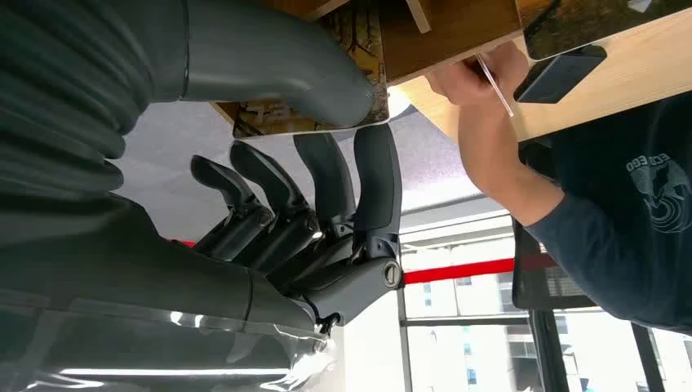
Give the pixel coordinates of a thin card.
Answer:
[495,84]

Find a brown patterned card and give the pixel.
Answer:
(277, 119)

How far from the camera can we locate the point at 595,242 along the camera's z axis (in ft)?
1.406
